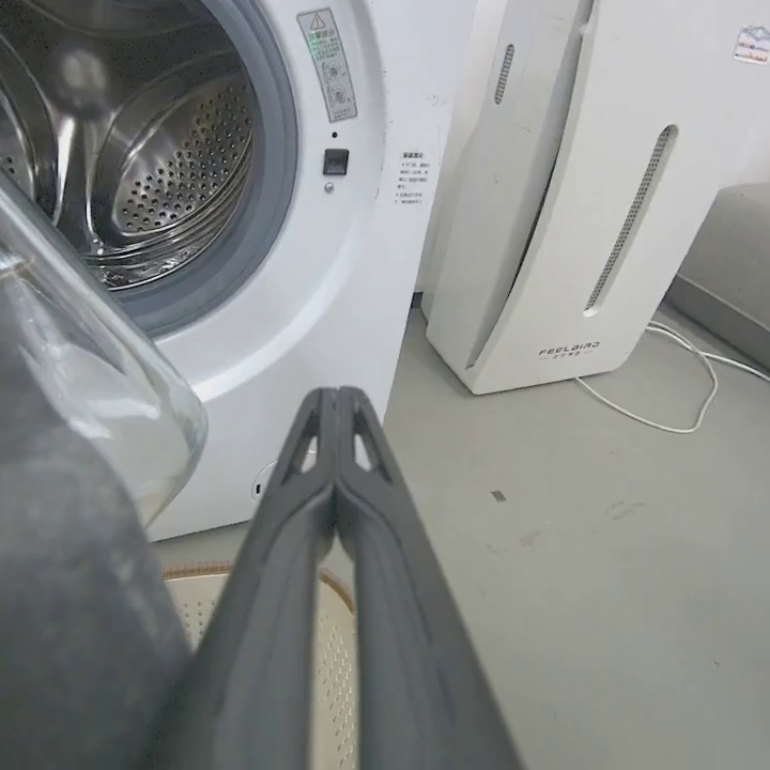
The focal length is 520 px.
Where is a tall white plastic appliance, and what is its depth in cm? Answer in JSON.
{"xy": [630, 78], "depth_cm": 63.6}
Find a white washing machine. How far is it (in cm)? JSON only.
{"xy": [259, 263], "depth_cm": 48.4}
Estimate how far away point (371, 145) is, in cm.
44.5
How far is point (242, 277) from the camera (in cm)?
48.7
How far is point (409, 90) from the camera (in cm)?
41.3
